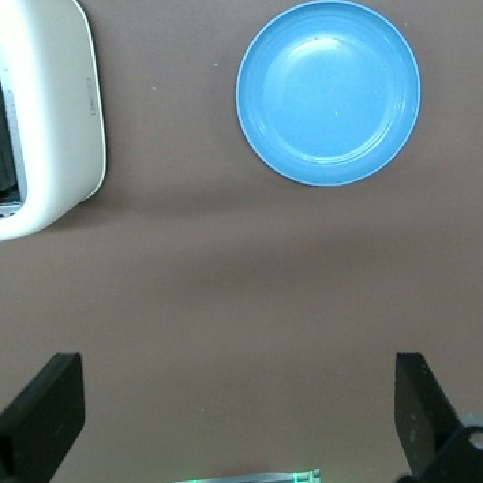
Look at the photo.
Suppose the photo fades out column by column, beginning on the left. Is the blue plate @ (329,86) gone before the middle of the picture?
Answer:
No
Would a gripper nudging the toaster @ (7,36) straight to the image's closest side edge push it left or right?
Answer:
Left
